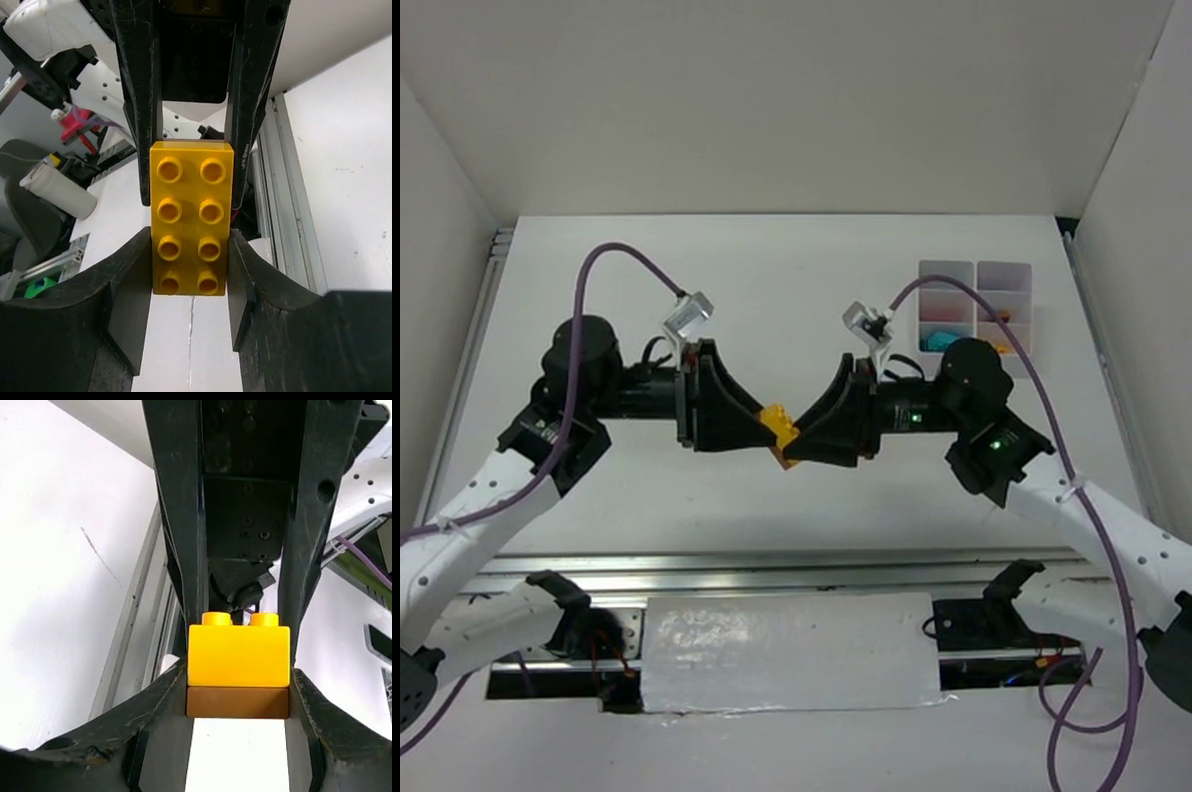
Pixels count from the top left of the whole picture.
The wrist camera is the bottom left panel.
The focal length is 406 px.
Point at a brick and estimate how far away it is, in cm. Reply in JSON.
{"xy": [237, 655], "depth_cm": 13.2}
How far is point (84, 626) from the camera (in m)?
0.477
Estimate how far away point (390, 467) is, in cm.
46.5
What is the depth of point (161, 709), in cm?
9.8
